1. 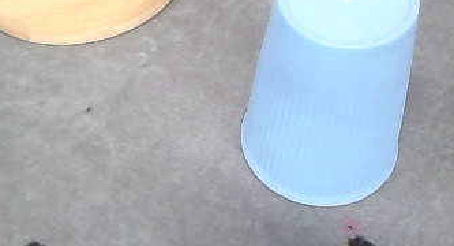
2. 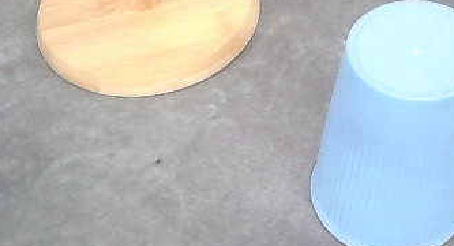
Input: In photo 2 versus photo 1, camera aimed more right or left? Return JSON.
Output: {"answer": "left"}
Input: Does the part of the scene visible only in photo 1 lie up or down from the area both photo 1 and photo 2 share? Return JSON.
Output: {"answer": "down"}
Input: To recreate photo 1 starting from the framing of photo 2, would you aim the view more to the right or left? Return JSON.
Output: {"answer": "right"}
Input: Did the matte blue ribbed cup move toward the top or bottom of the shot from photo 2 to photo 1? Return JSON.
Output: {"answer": "top"}
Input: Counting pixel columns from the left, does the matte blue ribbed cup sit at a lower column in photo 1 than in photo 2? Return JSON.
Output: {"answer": "yes"}
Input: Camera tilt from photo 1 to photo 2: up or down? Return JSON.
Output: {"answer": "up"}
